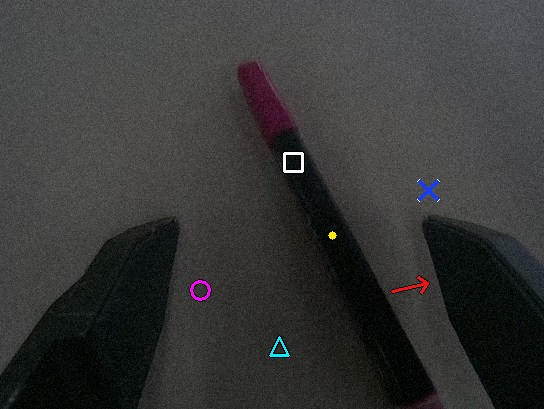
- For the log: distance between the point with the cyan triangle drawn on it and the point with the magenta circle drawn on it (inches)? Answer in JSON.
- {"value_in": 1.0}
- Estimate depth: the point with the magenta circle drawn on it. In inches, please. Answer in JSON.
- {"value_in": 3.8}
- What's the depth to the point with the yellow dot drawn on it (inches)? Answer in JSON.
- {"value_in": 3.8}
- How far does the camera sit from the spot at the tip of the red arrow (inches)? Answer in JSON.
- {"value_in": 4.0}
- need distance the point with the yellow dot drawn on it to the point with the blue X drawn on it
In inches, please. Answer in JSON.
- {"value_in": 1.6}
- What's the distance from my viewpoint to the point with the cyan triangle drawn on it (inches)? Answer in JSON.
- {"value_in": 3.6}
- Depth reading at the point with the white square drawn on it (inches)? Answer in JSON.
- {"value_in": 4.2}
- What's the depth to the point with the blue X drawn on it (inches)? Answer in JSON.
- {"value_in": 4.5}
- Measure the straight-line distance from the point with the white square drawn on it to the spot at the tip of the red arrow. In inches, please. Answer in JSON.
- {"value_in": 2.1}
